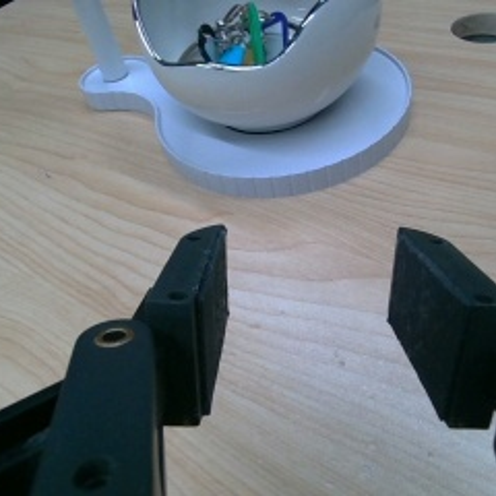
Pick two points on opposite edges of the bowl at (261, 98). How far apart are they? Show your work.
Physical span ≈ 11.1 cm
Edge pixels: (151, 66), (362, 66)
Span in the image = 362 - 151 = 211 px
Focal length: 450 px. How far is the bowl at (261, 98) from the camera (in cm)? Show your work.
Depth = focal length · physical span / span in the image = 450 · 11.1 / 211 = 23.7 cm
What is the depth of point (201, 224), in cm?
25.0
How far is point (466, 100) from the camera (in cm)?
28.7
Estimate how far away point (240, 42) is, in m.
0.279
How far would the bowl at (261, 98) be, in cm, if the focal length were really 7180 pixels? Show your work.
Depth = focal length · physical span / span in the image = 7180 · 11.1 / 211 = 377.7 cm
